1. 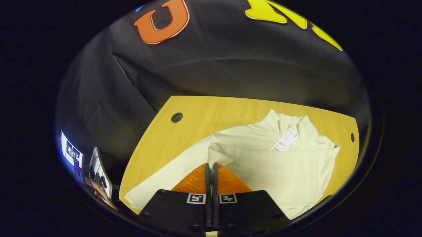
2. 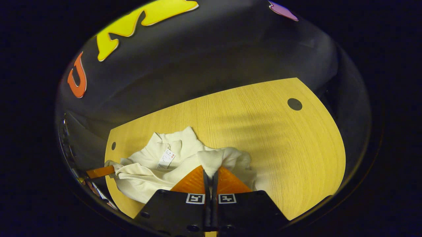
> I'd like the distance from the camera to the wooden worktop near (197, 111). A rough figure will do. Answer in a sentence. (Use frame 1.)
The wooden worktop near (197, 111) has a depth from the camera of 435 millimetres.
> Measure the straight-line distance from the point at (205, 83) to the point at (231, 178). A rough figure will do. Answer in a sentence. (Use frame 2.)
The actual distance between the point at (205, 83) and the point at (231, 178) is close to 330 millimetres.
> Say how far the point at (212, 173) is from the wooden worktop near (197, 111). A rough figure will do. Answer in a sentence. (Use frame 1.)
The distance separating the point at (212, 173) and the wooden worktop near (197, 111) is roughly 343 millimetres.
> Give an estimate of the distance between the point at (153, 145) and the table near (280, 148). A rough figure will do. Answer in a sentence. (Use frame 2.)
From the point at (153, 145) to the table near (280, 148) it is 387 millimetres.
